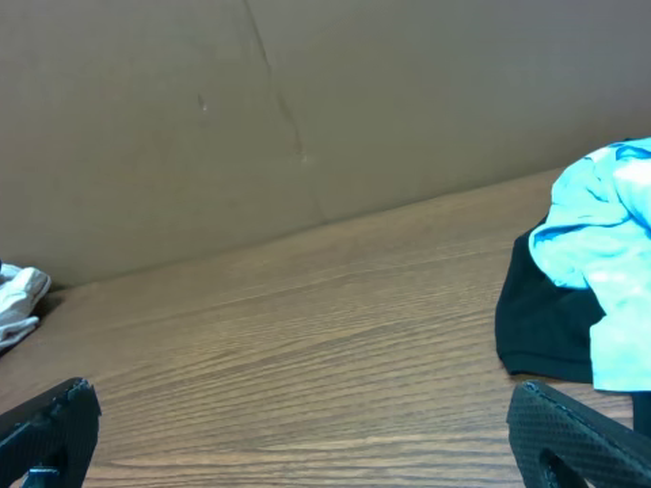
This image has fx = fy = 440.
Let me know the depth of the black garment near 558,326. Measure in centimetres. Format: JSON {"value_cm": 33.7}
How far is pixel 407,26 located from the black garment near 558,326? Measure in centimetres. Format: JSON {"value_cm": 36.2}
What's the depth of pixel 322,468 in this frame? Measure in centimetres. Format: JSON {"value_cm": 29.6}
